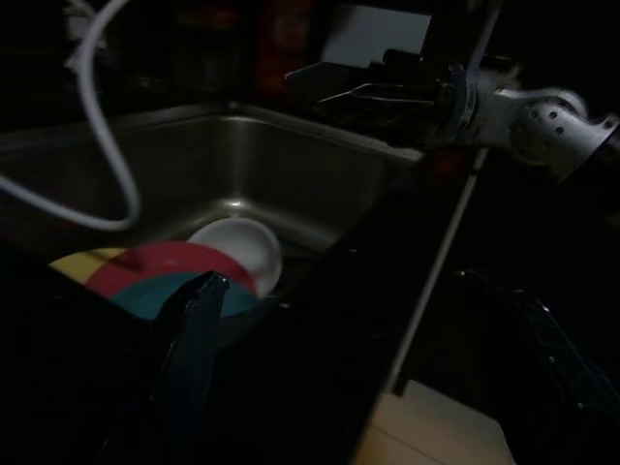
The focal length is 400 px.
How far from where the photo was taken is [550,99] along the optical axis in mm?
278

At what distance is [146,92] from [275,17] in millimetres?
271

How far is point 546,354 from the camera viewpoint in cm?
7.0

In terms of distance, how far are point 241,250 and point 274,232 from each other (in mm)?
129

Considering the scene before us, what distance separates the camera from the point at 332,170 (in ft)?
2.145

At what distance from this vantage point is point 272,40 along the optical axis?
70.8cm

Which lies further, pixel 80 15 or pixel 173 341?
pixel 80 15

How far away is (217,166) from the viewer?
2.245 feet

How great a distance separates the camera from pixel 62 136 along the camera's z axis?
0.458 metres

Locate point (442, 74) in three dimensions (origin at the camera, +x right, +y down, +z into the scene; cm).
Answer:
(9.0, -11.2, 28.0)

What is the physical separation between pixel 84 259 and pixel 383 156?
0.438 m

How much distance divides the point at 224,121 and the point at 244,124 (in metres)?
0.035

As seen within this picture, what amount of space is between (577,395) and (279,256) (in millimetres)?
476

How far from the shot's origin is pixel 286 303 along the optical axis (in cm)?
22.7

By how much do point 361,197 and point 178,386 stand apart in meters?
0.585

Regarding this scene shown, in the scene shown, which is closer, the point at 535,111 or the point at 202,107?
the point at 535,111

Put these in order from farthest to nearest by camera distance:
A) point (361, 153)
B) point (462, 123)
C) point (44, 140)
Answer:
point (361, 153) > point (44, 140) > point (462, 123)

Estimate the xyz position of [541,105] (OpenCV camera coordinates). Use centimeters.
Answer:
(16.1, -8.9, 27.9)

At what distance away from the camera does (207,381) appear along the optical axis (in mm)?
91

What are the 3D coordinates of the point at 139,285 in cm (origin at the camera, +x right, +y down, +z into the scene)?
(-20.8, 6.5, 46.0)

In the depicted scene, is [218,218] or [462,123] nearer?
[462,123]

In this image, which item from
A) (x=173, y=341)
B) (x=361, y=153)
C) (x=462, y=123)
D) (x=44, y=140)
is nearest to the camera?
(x=173, y=341)

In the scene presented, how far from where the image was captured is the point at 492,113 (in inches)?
11.33
